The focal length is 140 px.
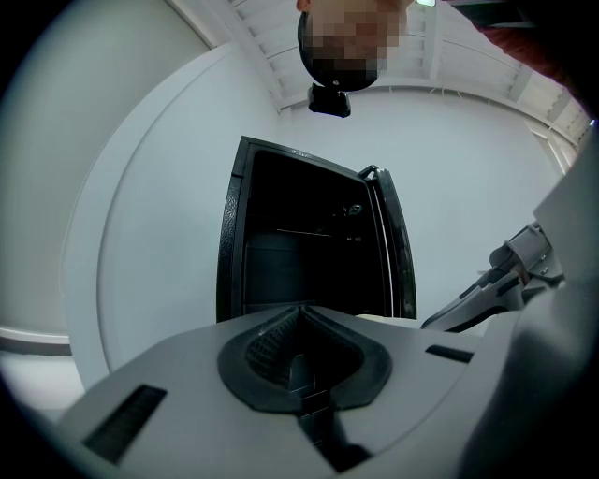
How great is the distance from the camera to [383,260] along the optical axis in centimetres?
33.9

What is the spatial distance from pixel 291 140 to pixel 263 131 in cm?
53.3

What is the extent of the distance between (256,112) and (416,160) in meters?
1.359

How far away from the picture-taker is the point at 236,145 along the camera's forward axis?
69.9 cm

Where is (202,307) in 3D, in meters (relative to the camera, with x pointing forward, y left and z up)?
(0.497, 0.418, -0.295)

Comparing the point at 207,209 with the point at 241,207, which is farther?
the point at 207,209

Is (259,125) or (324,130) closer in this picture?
(259,125)

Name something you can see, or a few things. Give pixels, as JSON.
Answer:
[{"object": "fridge", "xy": [309, 253]}]

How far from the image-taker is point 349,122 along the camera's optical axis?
3.909ft

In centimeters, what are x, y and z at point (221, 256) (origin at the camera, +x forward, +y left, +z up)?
(20.3, 12.4, -2.9)

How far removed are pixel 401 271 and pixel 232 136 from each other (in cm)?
99.8

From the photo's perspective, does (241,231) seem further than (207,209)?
No

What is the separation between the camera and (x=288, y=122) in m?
1.343

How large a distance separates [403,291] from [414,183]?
1.058 m

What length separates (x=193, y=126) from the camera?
437 millimetres

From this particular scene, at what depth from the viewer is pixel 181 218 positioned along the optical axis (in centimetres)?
44.8

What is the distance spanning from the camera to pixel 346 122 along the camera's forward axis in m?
1.202

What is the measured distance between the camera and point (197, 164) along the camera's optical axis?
49.3 centimetres
